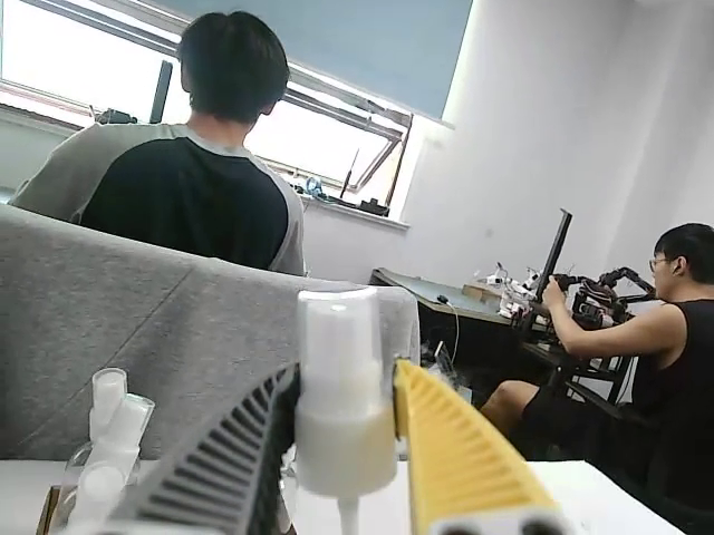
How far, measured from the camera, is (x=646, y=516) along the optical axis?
0.593 m

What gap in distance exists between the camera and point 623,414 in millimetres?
1544

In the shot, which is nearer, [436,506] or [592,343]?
[436,506]

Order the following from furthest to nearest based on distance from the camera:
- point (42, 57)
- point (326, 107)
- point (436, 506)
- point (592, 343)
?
point (326, 107)
point (42, 57)
point (592, 343)
point (436, 506)

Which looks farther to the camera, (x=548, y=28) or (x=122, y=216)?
(x=548, y=28)

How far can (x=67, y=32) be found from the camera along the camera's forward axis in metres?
2.084

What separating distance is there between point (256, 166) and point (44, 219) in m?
0.414

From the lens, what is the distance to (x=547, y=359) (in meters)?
1.964

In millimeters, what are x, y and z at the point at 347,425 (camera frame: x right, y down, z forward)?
(-2, 35, 112)

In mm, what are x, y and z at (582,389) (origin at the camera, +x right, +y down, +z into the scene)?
(756, 405, 1699)

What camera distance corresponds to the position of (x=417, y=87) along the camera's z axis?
98.92 inches

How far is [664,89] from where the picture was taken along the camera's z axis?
286.3cm

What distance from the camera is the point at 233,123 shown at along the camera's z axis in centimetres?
83.8

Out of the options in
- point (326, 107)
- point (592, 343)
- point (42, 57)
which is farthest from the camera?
point (326, 107)

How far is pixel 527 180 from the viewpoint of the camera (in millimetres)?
2904

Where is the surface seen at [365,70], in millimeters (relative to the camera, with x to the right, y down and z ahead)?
(36, -944, 2400)

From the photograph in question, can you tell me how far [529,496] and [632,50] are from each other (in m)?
3.547

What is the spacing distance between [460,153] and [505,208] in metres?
0.439

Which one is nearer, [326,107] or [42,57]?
[42,57]

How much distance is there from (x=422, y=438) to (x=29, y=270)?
1.452ft

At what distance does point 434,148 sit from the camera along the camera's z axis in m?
2.690

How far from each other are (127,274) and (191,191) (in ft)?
1.138

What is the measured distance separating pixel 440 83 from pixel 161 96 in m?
1.389
